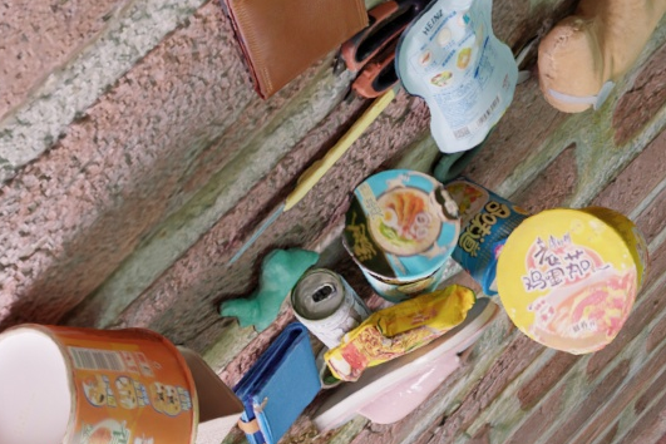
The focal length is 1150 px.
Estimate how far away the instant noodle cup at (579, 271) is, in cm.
113.0
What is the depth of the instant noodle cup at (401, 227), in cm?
110.5
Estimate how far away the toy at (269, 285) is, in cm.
103.8
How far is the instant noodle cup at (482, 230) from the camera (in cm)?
118.3
